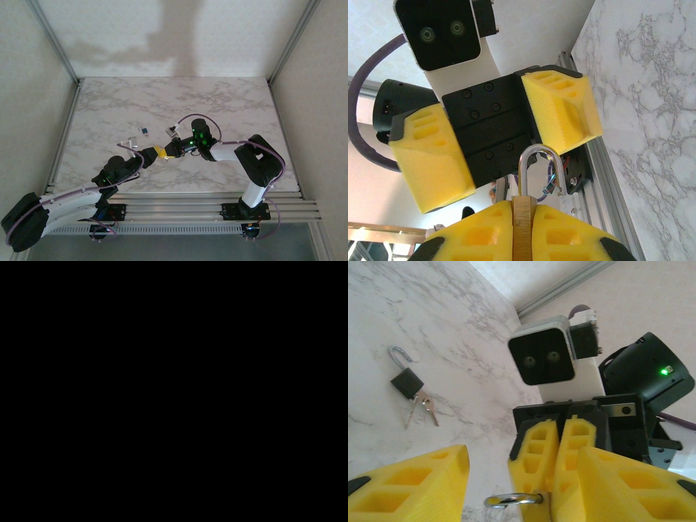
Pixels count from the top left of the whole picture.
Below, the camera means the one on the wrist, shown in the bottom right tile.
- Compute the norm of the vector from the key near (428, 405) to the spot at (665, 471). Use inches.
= 10.0
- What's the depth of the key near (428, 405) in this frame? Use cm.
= 26.4
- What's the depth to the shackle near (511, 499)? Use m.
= 0.083
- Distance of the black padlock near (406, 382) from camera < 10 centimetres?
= no
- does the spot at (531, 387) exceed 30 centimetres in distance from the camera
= yes
